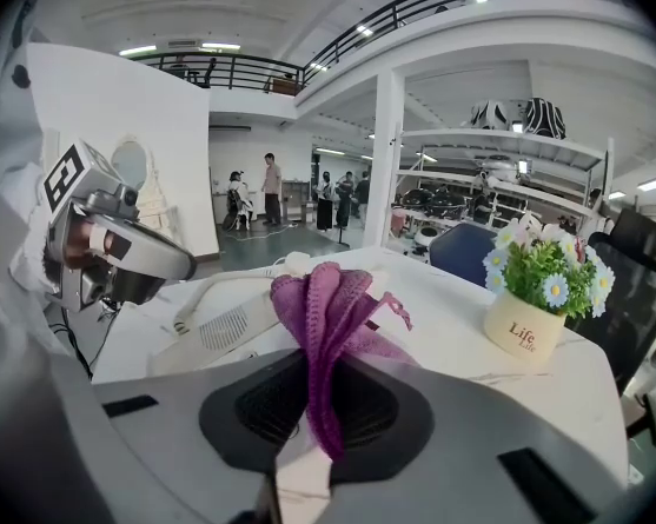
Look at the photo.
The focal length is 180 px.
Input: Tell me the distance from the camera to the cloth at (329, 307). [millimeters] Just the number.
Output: 101
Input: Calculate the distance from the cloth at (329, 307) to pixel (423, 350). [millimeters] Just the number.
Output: 186
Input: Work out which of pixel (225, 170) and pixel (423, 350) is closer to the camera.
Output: pixel (423, 350)
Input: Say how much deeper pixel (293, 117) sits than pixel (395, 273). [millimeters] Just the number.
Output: 2722
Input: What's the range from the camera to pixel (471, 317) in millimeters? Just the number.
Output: 262
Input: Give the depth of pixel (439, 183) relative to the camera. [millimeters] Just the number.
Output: 1968
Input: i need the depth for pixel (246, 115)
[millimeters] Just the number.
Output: 2812
